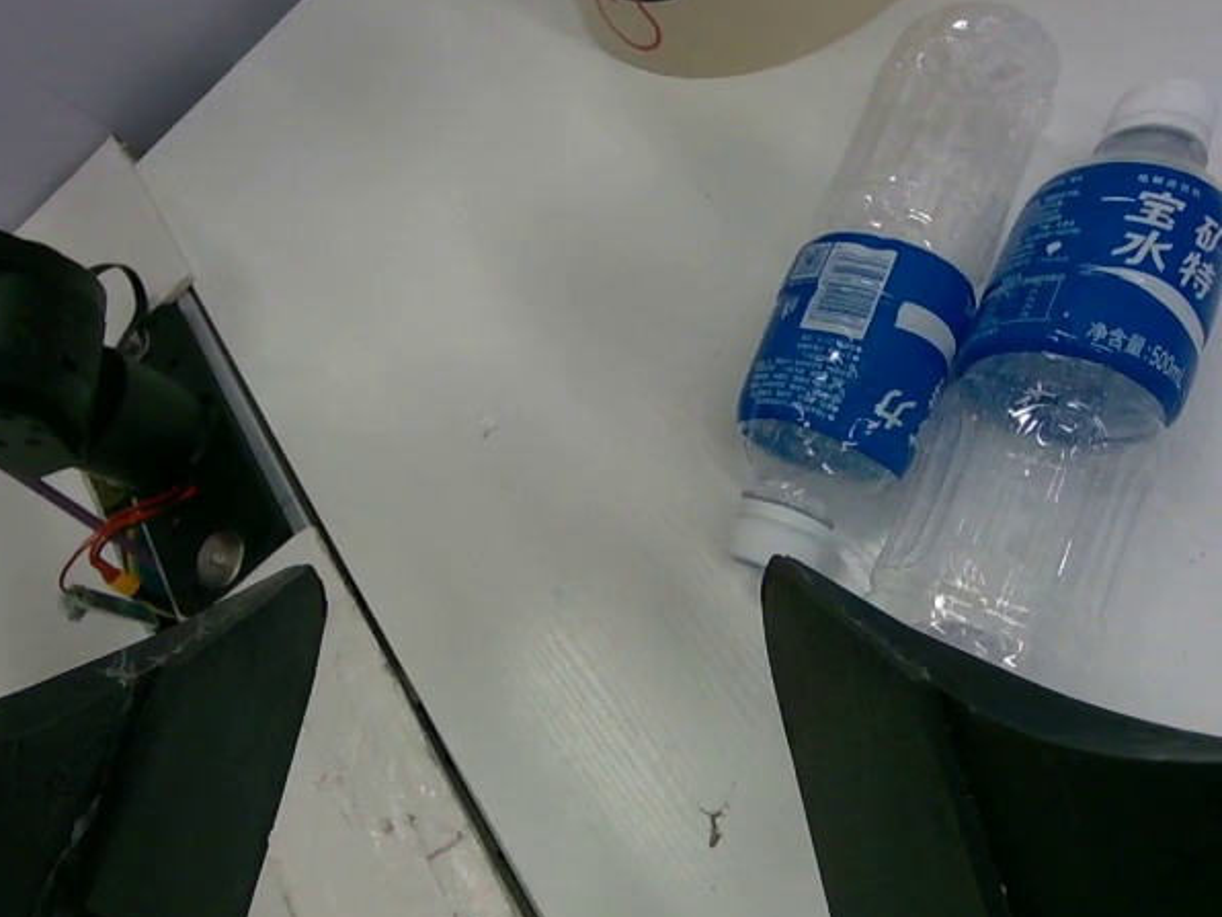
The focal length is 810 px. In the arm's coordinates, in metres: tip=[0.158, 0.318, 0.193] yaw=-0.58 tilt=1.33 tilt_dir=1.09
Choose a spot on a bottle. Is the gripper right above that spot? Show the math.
Bottle: at (878, 296)
Where the gripper would land: (739, 711)
Offset right in the image ≈ 0.070 m
Offset up in the image ≈ 0.112 m
Image right, in the arm's axes = (cos(yaw), sin(yaw)) = (cos(-0.58), sin(-0.58)) = (0.836, -0.548)
Image up, in the arm's axes = (-sin(yaw), cos(yaw)) = (0.548, 0.836)
Move = offset right × image right + offset up × image up = 0.070 × (0.836, -0.548) + 0.112 × (0.548, 0.836) = (0.120, 0.055) m
Target = tip + move = (0.158, 0.318) + (0.120, 0.055) = (0.278, 0.373) m
Distance to move = √(0.120² + 0.055²) = 0.132 m
Lined up (within 0.02 m)? 0.132 ≥ 0.02, so no
